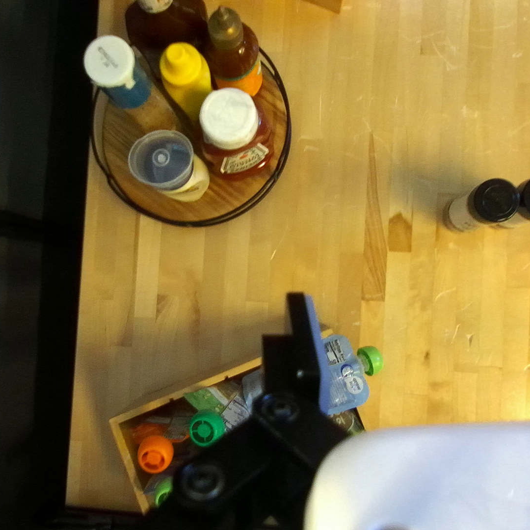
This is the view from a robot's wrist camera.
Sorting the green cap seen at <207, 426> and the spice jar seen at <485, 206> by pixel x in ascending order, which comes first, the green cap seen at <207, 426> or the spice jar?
the green cap
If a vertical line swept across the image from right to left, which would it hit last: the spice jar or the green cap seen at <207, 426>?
the green cap
